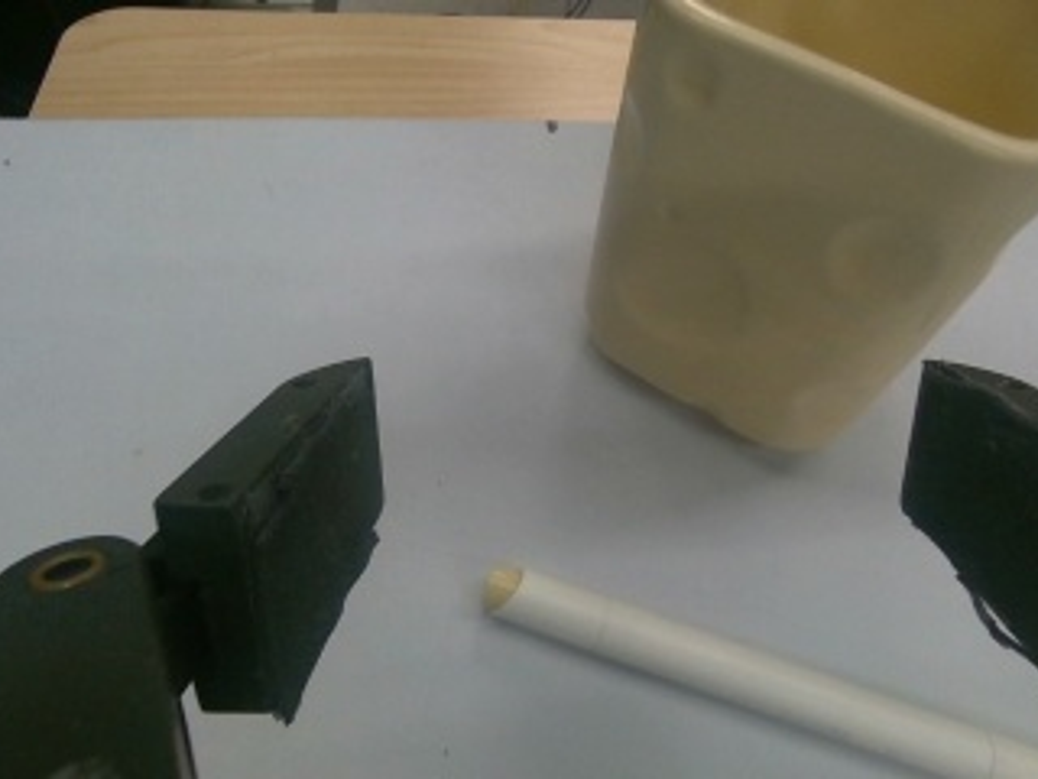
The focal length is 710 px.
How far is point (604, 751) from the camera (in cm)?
15.8
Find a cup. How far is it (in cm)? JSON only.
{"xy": [854, 134], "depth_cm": 11.8}
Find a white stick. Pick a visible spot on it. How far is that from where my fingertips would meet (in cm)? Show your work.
Where the fingertips would meet: at (633, 402), depth ≈ 11.2 cm
White stick: at (741, 673), depth ≈ 16.2 cm
Forward = object depth - fingertip depth = 16.2 - 11.2 = 5.0 cm
Right of the fingertips ≈ 2.9 cm
Down from the fingertips ≈ 6.3 cm
Straight-line distance = sqrt(forward^2 + right^2 + down^2) = sqrt(5.0^2 + 2.9^2 + 6.3^2) = 8.5 cm
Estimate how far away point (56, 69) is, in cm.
28.5
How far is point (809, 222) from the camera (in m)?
0.135
